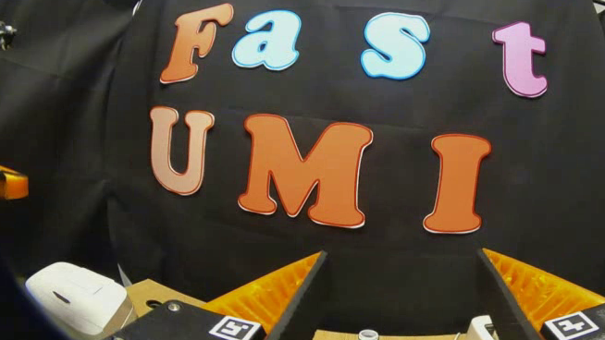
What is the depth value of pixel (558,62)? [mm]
563 millimeters
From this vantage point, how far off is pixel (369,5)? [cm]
71.0 centimeters
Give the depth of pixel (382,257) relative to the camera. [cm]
72.5 centimeters
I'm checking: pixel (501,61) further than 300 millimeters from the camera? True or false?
true
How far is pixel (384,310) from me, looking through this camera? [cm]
73.2 centimeters
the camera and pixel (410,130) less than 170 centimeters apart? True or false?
true
